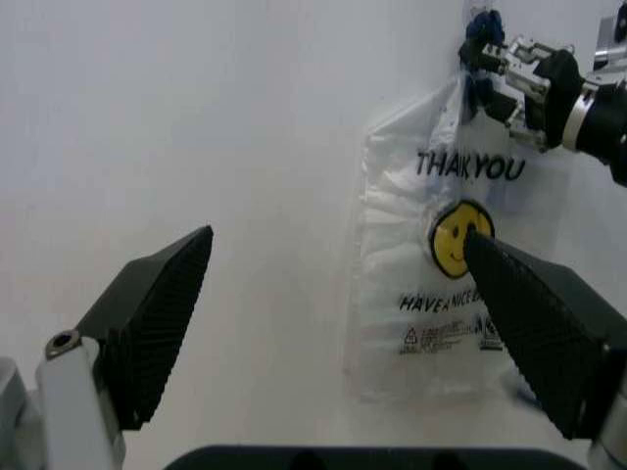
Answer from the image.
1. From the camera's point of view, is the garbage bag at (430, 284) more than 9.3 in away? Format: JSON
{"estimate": true}
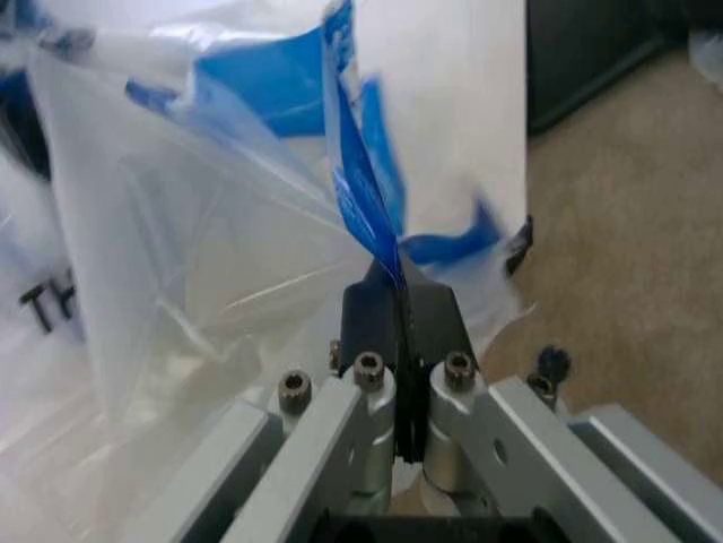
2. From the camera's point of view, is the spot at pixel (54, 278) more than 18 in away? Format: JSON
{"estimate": false}
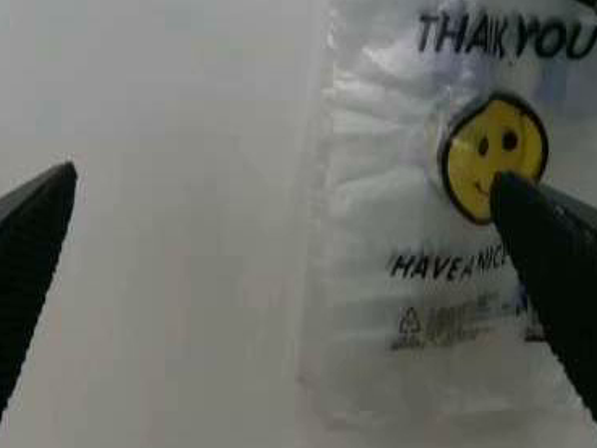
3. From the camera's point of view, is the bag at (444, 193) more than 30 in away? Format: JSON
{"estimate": false}
